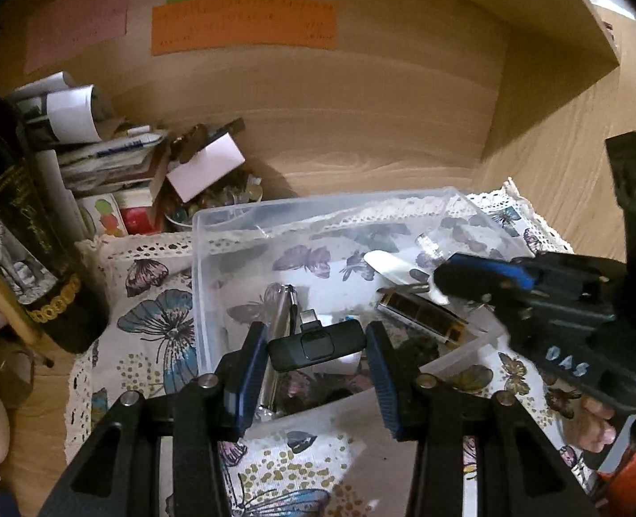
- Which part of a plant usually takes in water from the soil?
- The roots
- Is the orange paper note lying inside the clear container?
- No, it is on the wooden surface at the back.
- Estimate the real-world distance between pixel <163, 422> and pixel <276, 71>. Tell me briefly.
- It comes to 0.318 m.
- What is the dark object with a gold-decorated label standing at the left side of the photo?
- A bottle
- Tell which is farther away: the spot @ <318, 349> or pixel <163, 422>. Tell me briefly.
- The spot @ <318, 349>, I'd say.
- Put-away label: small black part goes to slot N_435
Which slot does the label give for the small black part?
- Slot N_435
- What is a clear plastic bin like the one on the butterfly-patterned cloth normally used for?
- It is used for storing and organizing small items.
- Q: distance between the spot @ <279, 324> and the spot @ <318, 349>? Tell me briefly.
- About 0.085 m.
